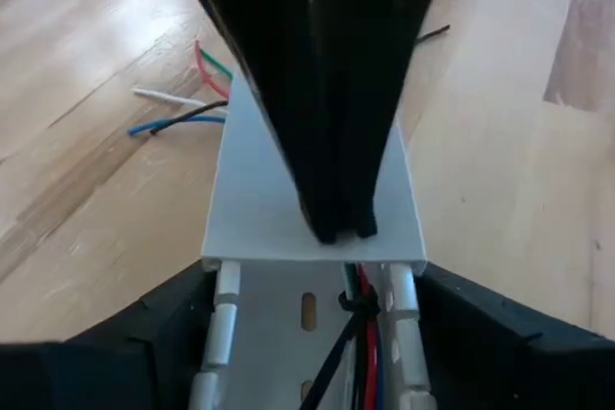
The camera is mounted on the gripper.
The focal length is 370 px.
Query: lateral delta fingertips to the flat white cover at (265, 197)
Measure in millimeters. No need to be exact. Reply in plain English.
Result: Approximately 14 mm left.
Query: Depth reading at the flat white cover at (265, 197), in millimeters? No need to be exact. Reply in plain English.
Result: 96 mm, roughly.
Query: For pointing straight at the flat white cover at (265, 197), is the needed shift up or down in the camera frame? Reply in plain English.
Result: Up, as the camera sees it.
